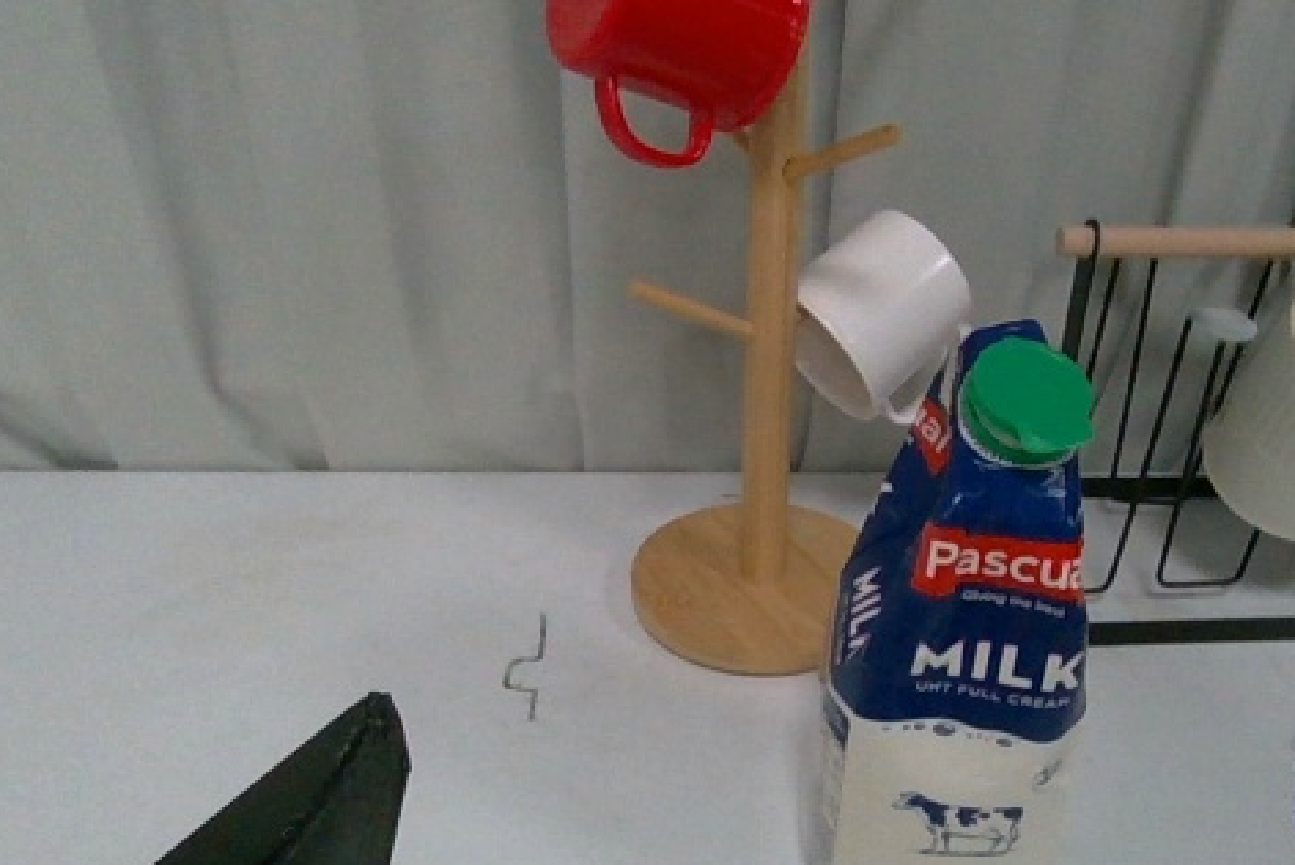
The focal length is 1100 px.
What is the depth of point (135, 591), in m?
0.53
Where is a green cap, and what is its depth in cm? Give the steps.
Position in the image: (1027, 394)
Opposite edges: (961, 402), (1090, 402)
Apparent size = 1090 - 961 = 129 px
Actual size: about 3.1 cm
Distance from the camera = focal length * actual size / apparent size = 1100 * 3.1 / 129 = 26.4 cm
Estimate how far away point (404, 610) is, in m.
0.52
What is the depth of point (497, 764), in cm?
44.2
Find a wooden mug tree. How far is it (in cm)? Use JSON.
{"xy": [736, 583], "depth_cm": 52.3}
